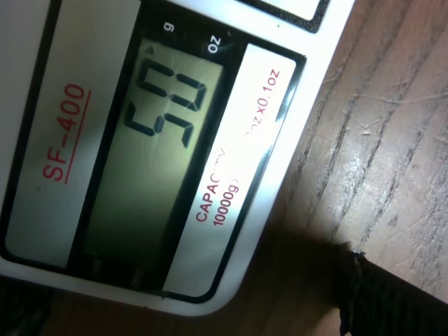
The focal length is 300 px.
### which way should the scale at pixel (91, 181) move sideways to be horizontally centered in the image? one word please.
Right.

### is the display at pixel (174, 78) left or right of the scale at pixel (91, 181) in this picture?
Right.

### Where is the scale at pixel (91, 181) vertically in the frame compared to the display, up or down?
Down.

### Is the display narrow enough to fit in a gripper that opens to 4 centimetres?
Yes.

